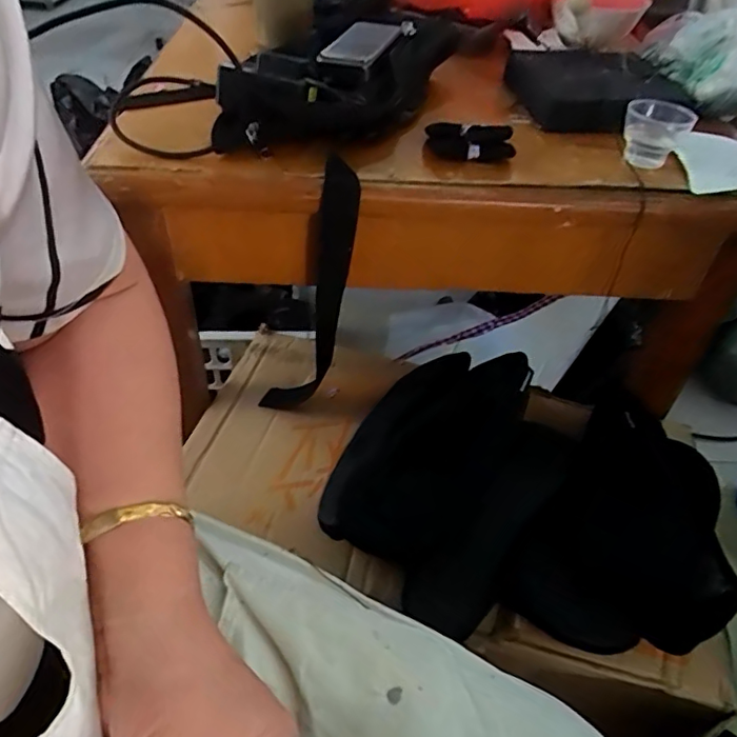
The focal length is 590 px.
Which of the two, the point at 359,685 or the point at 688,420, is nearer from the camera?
the point at 359,685

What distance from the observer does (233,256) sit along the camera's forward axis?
19.34 inches

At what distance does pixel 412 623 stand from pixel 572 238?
0.341 m

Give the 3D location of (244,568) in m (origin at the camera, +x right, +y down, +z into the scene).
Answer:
(-0.079, 0.127, 0.374)

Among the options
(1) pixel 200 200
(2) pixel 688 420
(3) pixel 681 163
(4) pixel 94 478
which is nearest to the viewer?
(4) pixel 94 478

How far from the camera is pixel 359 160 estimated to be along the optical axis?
48.3 cm

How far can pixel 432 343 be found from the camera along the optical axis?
104.8cm

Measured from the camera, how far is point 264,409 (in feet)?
2.182

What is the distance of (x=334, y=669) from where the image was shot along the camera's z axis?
1.045ft

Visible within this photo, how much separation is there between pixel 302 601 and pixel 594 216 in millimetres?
382

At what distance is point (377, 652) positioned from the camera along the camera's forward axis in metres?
0.333

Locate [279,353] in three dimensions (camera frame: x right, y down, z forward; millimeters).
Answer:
(-111, -19, 738)

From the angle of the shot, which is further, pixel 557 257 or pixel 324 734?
pixel 557 257

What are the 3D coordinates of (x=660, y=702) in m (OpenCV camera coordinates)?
(0.249, 0.285, 0.502)

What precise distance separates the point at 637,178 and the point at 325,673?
1.511 ft

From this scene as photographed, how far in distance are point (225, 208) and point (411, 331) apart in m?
0.709

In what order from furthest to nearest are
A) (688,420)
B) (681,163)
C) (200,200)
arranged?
(688,420) > (681,163) > (200,200)

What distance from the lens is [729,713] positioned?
19.35 inches

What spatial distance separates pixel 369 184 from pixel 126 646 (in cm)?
36.7

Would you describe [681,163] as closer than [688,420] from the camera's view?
Yes

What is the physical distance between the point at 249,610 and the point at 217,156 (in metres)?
0.343

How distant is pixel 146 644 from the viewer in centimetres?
23.7

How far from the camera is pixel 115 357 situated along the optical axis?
0.305 meters
